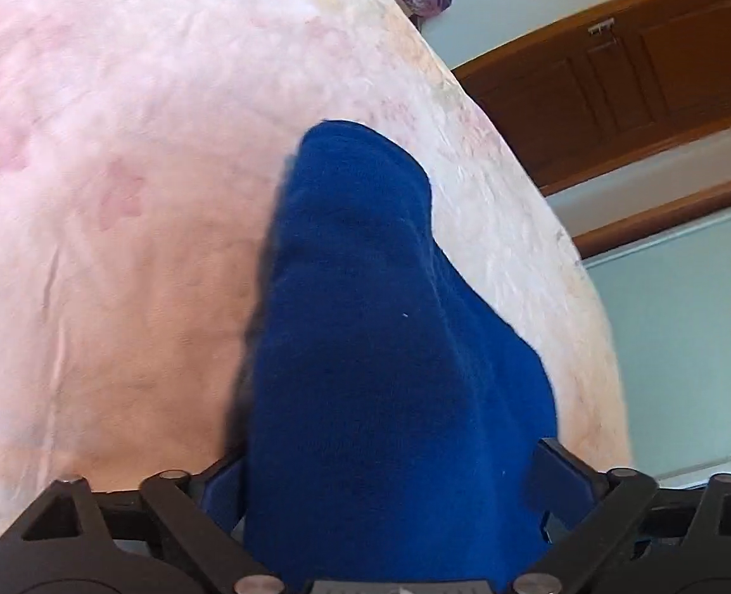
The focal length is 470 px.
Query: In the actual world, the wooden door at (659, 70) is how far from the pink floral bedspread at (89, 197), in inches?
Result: 94.8 inches
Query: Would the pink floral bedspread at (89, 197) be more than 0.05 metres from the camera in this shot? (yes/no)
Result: yes
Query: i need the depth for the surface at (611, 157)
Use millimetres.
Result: 2150 millimetres
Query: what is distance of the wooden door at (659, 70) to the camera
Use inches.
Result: 68.1 inches
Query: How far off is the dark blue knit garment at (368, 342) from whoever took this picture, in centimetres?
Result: 13.5 centimetres
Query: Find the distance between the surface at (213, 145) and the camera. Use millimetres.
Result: 158 millimetres
